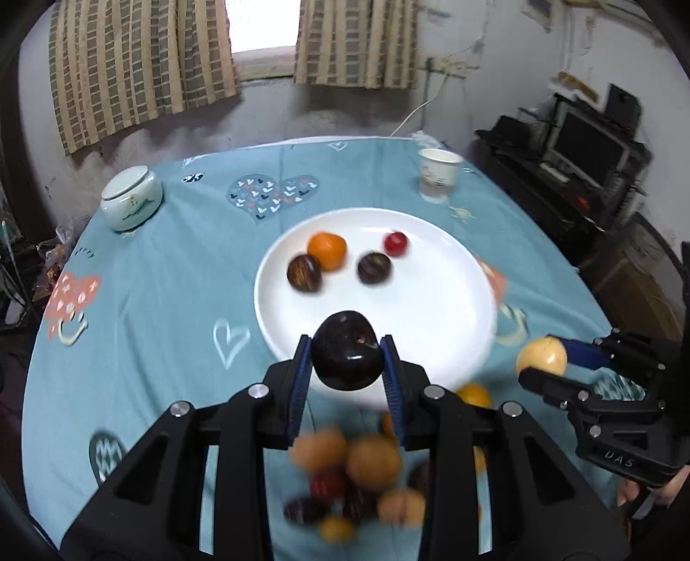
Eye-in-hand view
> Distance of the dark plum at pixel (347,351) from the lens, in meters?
0.109 m
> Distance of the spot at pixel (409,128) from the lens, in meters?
1.052 m
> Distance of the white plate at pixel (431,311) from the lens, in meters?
0.283 m
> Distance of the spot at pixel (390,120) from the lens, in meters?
1.025 m
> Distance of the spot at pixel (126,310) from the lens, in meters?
0.255 m
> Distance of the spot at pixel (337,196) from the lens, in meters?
0.433 m
